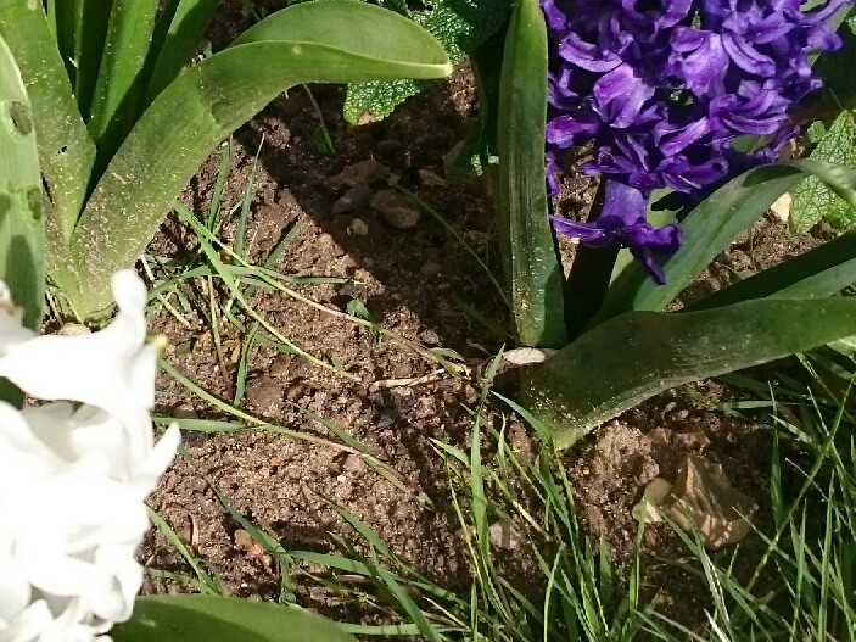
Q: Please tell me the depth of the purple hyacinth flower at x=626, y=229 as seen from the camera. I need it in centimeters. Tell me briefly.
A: Around 46.4cm.
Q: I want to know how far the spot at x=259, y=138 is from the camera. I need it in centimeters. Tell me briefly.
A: Roughly 61.6cm.
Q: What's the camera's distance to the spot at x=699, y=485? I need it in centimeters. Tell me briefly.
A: The spot at x=699, y=485 sits about 53.8cm away.
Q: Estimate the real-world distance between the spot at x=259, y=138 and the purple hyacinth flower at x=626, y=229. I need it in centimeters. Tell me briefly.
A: Around 18.3cm.
